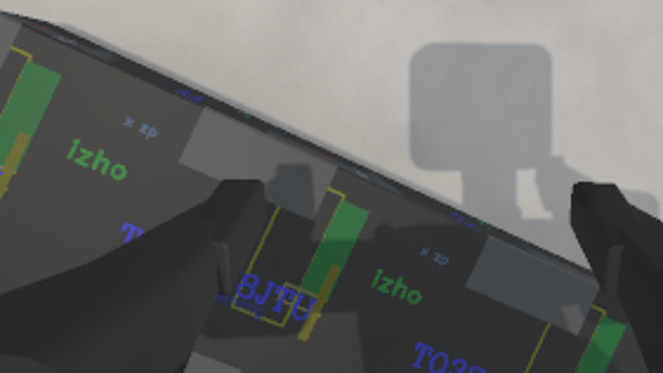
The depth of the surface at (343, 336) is 215 millimeters.
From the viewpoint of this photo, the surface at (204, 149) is 203 millimeters away.
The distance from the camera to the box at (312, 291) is 212 millimeters.
